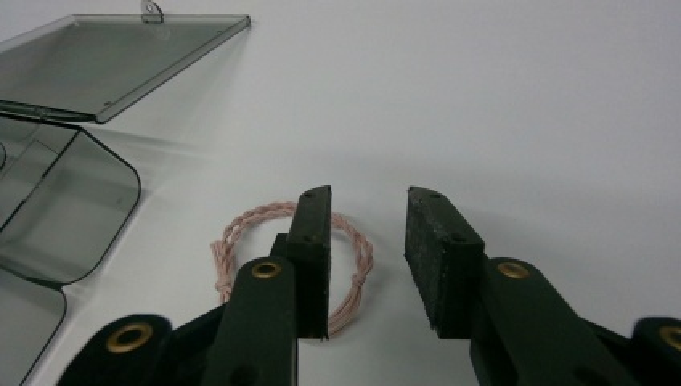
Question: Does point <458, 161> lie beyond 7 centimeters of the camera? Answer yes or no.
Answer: yes

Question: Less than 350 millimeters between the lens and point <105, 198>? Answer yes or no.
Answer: yes

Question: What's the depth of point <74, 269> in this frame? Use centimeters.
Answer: 16.5 centimeters

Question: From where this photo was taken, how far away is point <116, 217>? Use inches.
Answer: 6.9 inches

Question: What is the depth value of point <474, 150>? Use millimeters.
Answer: 147 millimeters

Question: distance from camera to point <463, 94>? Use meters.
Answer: 0.163 meters

